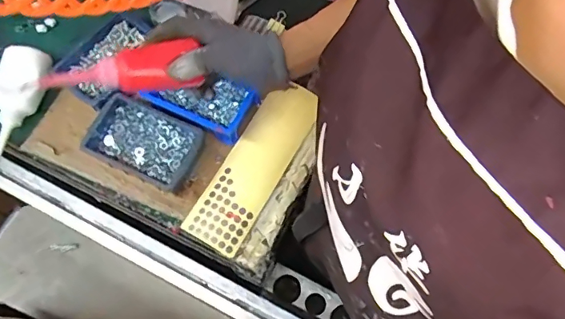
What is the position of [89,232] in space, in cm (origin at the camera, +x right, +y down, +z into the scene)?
(-27.0, 10.2, 67.7)

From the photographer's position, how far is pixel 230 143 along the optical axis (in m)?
0.69

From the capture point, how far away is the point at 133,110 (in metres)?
0.68

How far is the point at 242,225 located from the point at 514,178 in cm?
48.4

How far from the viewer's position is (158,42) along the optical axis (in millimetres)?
484

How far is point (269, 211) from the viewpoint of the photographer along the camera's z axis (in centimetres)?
66.6

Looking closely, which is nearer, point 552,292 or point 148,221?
point 552,292

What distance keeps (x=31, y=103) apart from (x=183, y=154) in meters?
0.25

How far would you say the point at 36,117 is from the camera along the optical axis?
71.0 centimetres

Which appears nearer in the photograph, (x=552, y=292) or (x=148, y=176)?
(x=552, y=292)

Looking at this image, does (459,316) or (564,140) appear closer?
(564,140)

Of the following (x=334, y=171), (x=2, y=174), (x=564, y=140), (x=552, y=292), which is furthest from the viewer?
(x=2, y=174)

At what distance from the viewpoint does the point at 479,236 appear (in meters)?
0.22

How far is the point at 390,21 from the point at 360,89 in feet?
0.13

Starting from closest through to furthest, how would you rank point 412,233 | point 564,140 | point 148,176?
1. point 564,140
2. point 412,233
3. point 148,176

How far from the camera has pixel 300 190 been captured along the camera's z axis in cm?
67.4

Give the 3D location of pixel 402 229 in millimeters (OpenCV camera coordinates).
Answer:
(62, 36, 250)

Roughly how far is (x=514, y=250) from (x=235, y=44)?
35.1 cm

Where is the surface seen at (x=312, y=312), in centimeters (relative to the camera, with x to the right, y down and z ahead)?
(4.2, 21.5, 68.0)

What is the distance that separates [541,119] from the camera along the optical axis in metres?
0.18

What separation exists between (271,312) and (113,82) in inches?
13.93

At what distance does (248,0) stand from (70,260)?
47.5 cm

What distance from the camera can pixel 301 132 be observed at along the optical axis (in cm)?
69.5
